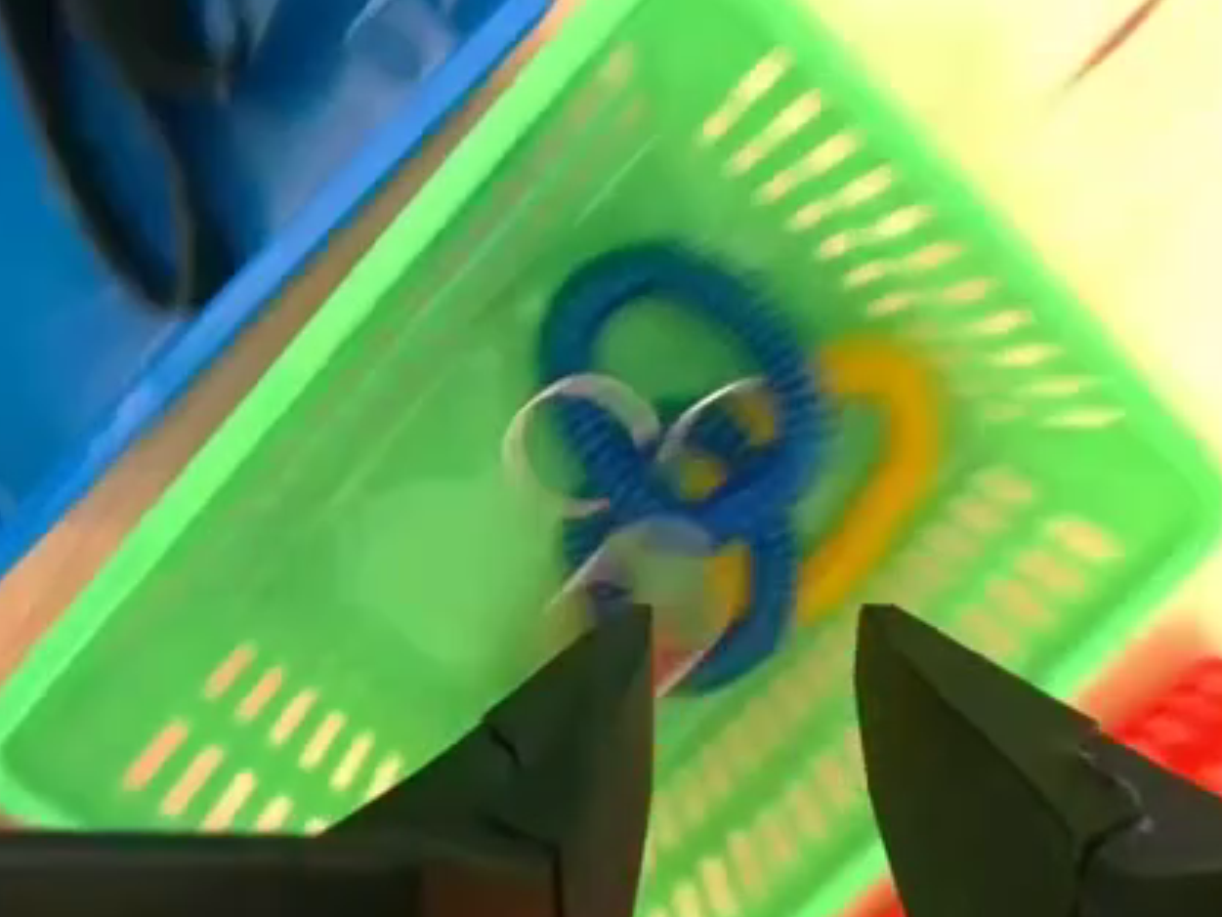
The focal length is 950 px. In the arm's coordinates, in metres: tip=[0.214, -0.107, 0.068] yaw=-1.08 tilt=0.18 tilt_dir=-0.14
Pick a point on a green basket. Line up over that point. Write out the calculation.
Green basket: at (276, 739)
Going straight down, the gripper lands at: (686, 520)
Offset right in the image: about -0.075 m
Offset up in the image: about -0.038 m
Image right, in the arm's axes = (cos(yaw), sin(yaw)) = (cos(-1.08), sin(-1.08)) = (0.471, -0.882)
Image up, in the arm's axes = (-sin(yaw), cos(yaw)) = (0.882, 0.471)
Move = offset right * image right + offset up * image up = -0.075 * (0.471, -0.882) + (-0.038) * (0.882, 0.471) = (-0.069, 0.048) m
New position = tip + move = (0.214, -0.107) + (-0.069, 0.048) = (0.145, -0.059) m
Length of the move = sqrt((-0.069)^2 + 0.048^2) = 0.084 m
Already lined up (within 0.02 m)? 0.084 >= 0.02, so no
